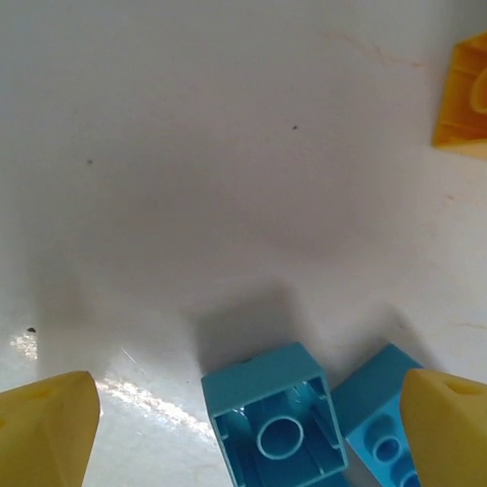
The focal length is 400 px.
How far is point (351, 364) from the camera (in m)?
0.131
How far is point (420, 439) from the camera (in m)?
0.085
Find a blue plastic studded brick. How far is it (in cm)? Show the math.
Position in the image: (272, 415)
Opposite edges: (219, 443), (331, 403)
Span in the image = √((331 − 219)² + (443 − 403)²) = 119 px
Real span ≈ 3.1 cm
Distance = focal length × real span ÷ span in the image = 400 × 3.1 ÷ 119 = 10.4 cm
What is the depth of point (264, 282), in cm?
12.0
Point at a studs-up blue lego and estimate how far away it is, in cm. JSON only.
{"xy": [366, 398], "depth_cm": 12.0}
